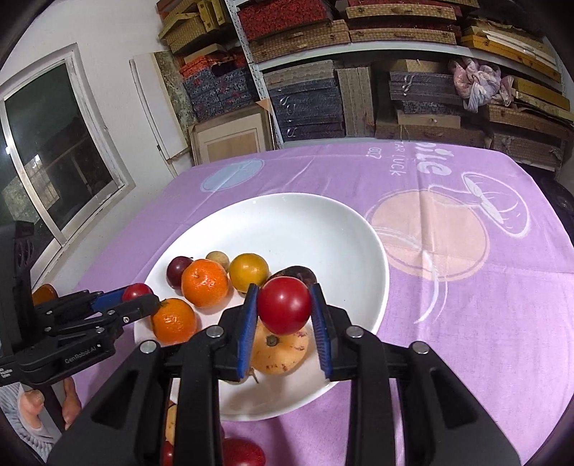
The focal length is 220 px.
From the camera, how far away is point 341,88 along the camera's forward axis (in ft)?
3.035

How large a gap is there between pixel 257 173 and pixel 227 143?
0.971 m

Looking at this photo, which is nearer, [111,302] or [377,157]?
[111,302]

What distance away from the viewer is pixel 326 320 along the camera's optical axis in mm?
81

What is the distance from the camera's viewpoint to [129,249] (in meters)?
0.384

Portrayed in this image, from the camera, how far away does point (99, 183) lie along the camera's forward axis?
1.001 metres

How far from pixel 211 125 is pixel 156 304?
139.1 cm

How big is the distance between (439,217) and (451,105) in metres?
0.987

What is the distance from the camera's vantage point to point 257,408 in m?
0.109

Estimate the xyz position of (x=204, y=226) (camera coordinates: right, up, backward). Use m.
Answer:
(-0.107, 0.014, -0.286)

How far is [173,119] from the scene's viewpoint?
1260mm

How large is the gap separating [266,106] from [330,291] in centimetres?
116.9

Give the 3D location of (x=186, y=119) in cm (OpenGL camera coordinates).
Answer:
(-71.6, 85.6, -134.6)

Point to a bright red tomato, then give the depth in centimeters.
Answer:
(283, 305), 10.4 centimeters

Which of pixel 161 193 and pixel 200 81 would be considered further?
pixel 200 81

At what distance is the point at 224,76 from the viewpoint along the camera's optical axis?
1.111 metres

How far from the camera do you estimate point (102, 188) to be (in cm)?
102.0

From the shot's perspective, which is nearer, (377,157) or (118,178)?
(377,157)
